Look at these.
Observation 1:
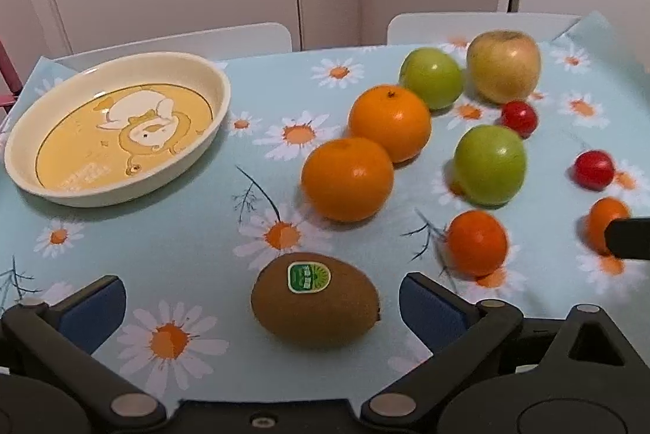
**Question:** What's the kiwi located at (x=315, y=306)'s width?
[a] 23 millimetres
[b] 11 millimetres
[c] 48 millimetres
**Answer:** [c]

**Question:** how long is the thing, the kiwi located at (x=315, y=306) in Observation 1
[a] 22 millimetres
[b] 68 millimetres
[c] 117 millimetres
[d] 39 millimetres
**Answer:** [b]

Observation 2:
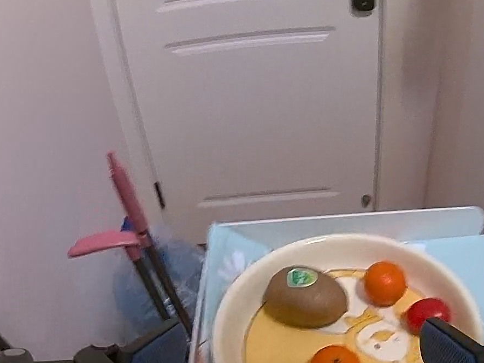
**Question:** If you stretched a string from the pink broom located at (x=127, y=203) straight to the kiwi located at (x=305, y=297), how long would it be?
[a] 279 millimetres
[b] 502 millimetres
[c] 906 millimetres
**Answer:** [a]

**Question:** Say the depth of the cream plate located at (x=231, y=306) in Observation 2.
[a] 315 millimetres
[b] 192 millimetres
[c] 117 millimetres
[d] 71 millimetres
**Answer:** [a]

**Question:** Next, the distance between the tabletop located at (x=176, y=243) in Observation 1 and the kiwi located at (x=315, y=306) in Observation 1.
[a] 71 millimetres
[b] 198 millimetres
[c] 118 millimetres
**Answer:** [c]

